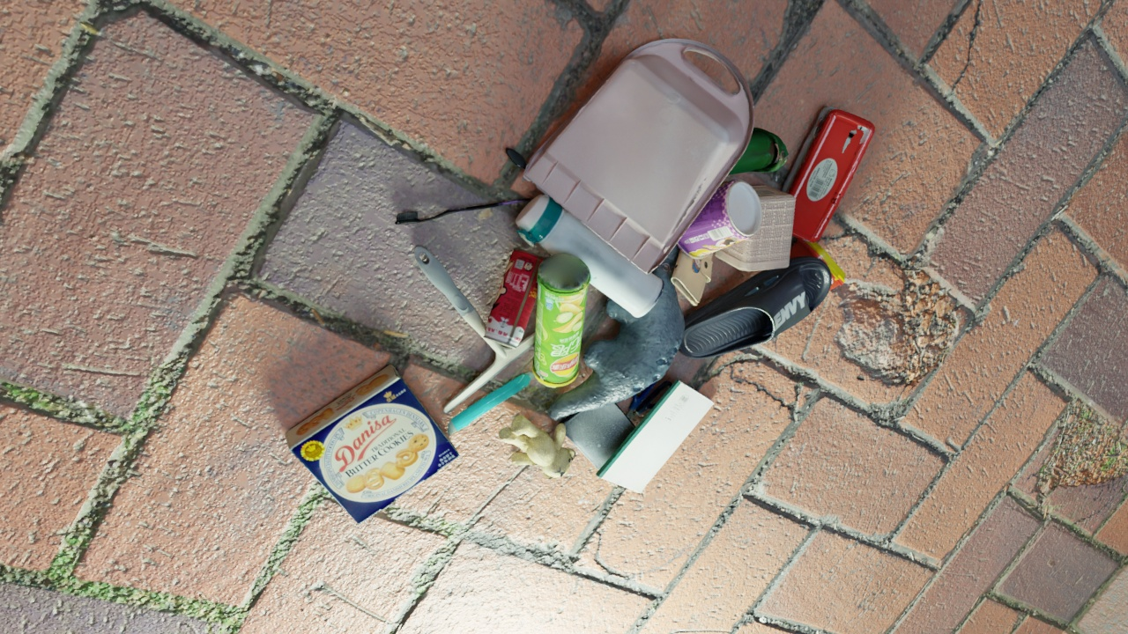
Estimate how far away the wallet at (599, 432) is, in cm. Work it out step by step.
Edges: (571, 416), (610, 459)
True size parallel to the image plane ≈ 9.5 cm
Size in pixels = √((610 - 571)² + (459 - 416)²) = 58 px
Focal length ≈ 810 px
Distance from the camera = focal length × true size / size in pixels = 810 × 9.5 / 58 = 132.7 cm
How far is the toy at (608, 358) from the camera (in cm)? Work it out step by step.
Edges: (676, 248), (589, 410)
True size parallel to the image plane ≈ 28.5 cm
Size in pixels = √((676 - 589)² + (410 - 248)²) = 184 px
Distance from the camera = focal length × true size / size in pixels = 810 × 28.5 / 184 = 125.5 cm
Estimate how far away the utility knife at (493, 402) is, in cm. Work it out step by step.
Edges: (447, 429), (532, 374)
True size parallel to the image plane ≈ 15.4 cm
Size in pixels = √((532 - 447)² + (429 - 374)²) = 101 px
Distance from the camera = focal length × true size / size in pixels = 810 × 15.4 / 101 = 123.5 cm
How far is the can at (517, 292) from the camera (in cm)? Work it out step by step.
Edges: (533, 254), (500, 343)
True size parallel to the image plane ≈ 13.2 cm
Size in pixels = √((533 - 500)² + (343 - 254)²) = 95 px
Distance from the camera = focal length × true size / size in pixels = 810 × 13.2 / 95 = 112.5 cm
